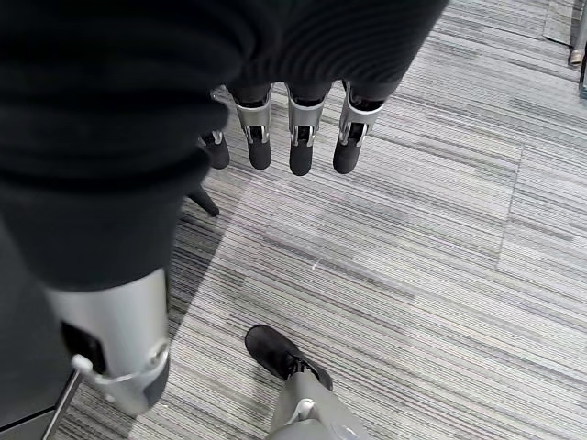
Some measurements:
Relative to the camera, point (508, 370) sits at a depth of 0.522m.
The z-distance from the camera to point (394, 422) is 0.512m.
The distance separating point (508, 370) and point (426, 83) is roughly 0.640m.
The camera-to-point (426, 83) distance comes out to 0.704m.
